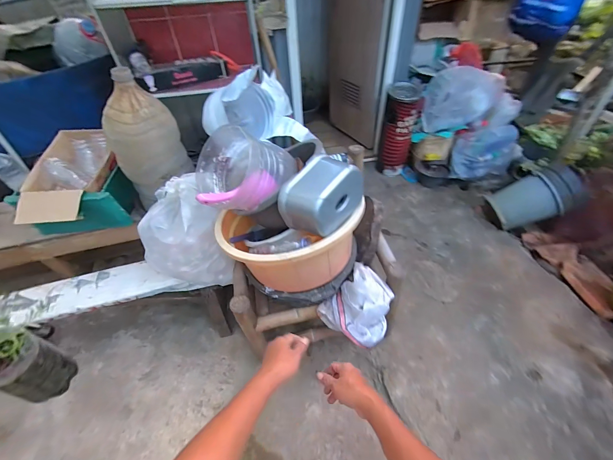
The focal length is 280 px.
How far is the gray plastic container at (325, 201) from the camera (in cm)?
84.0
